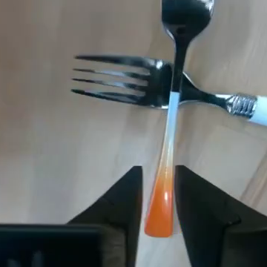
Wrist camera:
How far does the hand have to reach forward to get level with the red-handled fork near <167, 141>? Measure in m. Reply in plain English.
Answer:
Along where the gripper points, the separation between its tips and the red-handled fork near <167, 141> is 0.008 m.
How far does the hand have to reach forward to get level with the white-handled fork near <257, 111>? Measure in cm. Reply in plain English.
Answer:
The remaining forward travel before the fingers are even with the white-handled fork near <257, 111> is 1.8 cm.
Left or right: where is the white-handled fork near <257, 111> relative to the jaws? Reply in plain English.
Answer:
With the gripper as reference, the white-handled fork near <257, 111> sits to the right.
